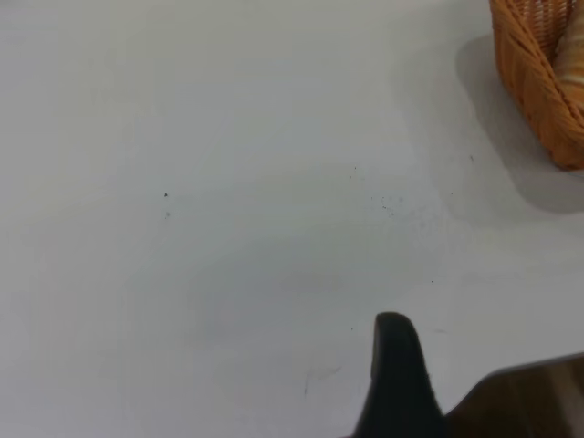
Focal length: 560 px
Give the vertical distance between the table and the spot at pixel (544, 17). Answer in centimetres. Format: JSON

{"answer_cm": 3.7}

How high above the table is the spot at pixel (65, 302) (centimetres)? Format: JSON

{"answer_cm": 0.0}

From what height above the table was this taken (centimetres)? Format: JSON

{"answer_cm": 42.3}

